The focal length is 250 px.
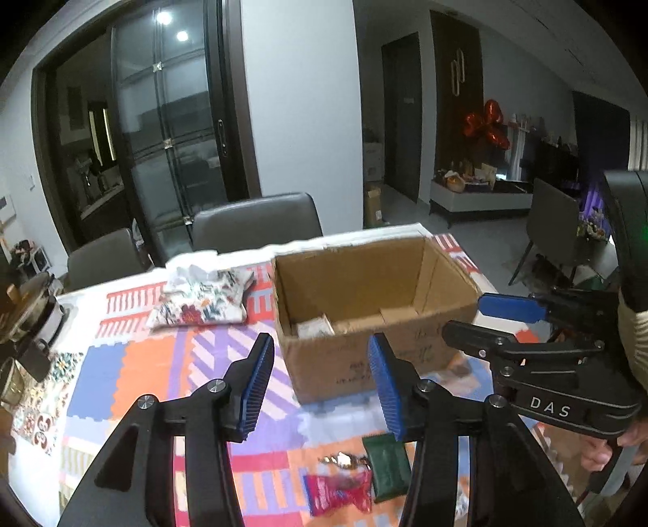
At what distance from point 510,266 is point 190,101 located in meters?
2.600

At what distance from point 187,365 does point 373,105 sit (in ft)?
12.661

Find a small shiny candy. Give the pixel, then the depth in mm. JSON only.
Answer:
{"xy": [344, 460], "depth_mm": 232}

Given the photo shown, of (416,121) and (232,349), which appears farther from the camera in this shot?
(416,121)

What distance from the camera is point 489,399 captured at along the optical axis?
65 millimetres

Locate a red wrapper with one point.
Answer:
[338, 493]

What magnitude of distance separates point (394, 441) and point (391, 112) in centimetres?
359.4

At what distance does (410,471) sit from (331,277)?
29.0 centimetres

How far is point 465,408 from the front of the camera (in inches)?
2.61

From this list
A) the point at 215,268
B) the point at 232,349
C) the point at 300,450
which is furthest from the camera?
the point at 215,268

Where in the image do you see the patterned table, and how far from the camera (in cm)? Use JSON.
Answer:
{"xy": [134, 369], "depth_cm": 35.1}

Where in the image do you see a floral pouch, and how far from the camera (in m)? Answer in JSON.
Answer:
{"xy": [201, 300], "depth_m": 0.419}

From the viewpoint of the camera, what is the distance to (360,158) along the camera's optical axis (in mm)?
1322

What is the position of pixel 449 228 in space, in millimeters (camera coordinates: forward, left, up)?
(2221, -1281, 471)

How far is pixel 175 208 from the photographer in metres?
1.343

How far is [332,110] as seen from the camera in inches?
44.30

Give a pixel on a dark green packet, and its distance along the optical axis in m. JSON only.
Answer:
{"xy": [387, 466], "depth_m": 0.224}

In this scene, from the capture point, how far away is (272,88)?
3.247 feet

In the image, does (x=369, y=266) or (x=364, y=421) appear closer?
(x=364, y=421)

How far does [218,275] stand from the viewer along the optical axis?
18.13 inches

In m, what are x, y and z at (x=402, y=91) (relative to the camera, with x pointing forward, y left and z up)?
(2.333, -1.000, 2.275)

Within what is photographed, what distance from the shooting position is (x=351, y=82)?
3.412 feet
